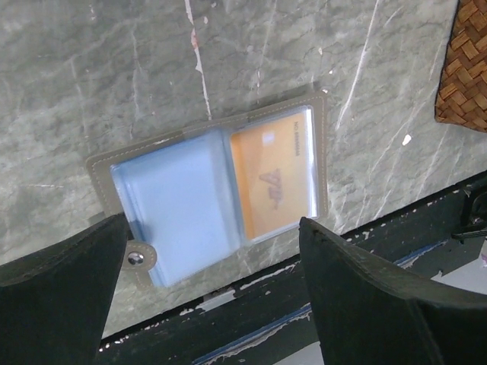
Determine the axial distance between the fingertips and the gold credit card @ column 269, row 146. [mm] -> Estimated 76 millimeters.
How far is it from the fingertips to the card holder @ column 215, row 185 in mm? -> Around 66 millimeters, I'd say.
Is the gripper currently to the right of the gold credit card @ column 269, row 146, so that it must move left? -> Nope.
